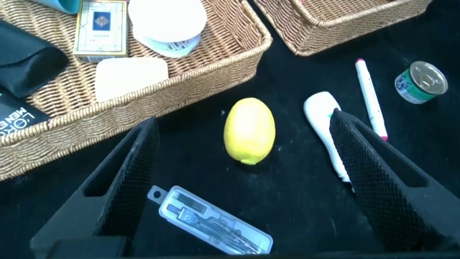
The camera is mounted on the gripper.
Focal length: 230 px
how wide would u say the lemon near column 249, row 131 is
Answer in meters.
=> 0.060 m
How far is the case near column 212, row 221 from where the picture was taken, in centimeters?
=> 25.0 cm
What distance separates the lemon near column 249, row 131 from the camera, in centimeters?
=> 25.6 cm
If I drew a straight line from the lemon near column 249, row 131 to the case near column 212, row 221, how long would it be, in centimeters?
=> 10.6 cm
